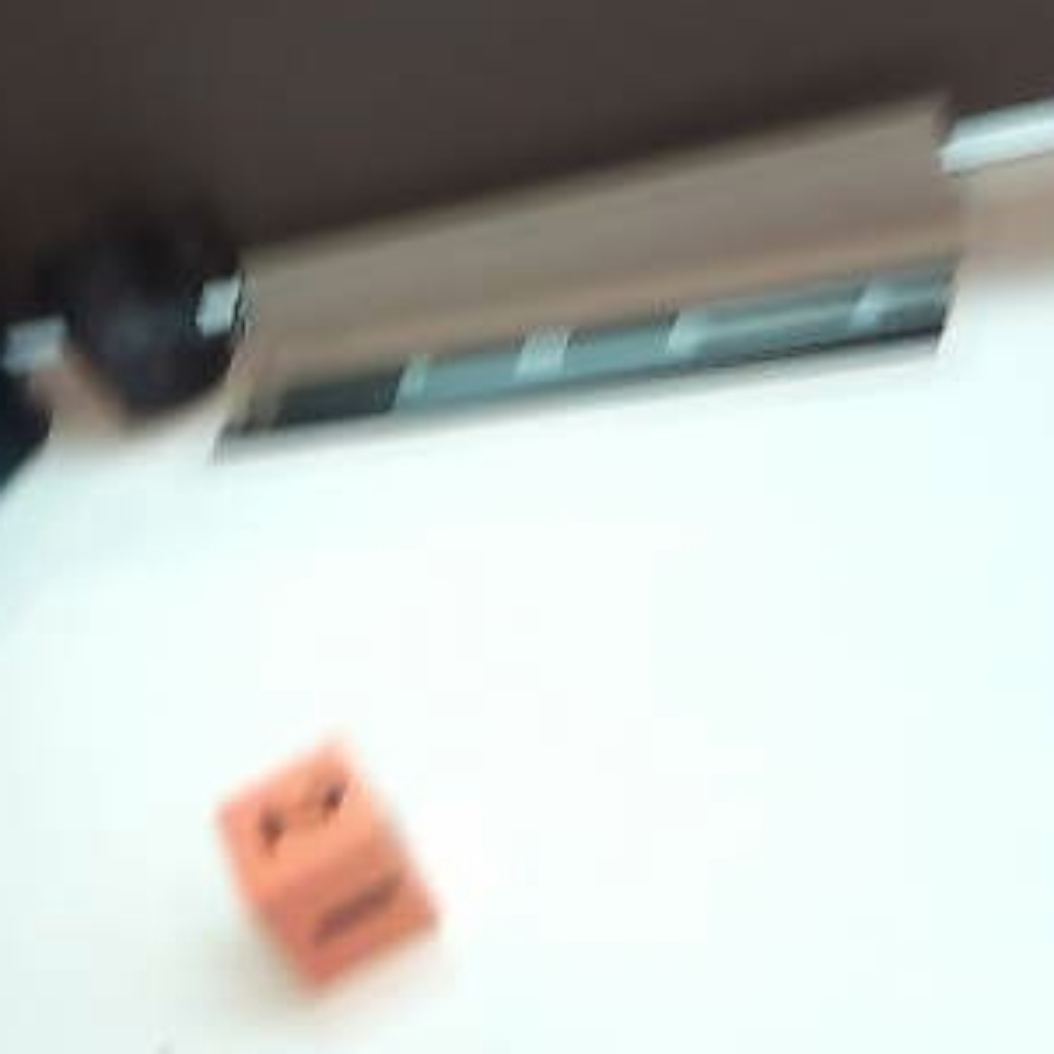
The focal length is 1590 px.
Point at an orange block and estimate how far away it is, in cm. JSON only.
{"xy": [320, 863], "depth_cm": 49.1}
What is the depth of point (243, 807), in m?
0.53
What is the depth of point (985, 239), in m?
0.67
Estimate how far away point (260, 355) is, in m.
0.89
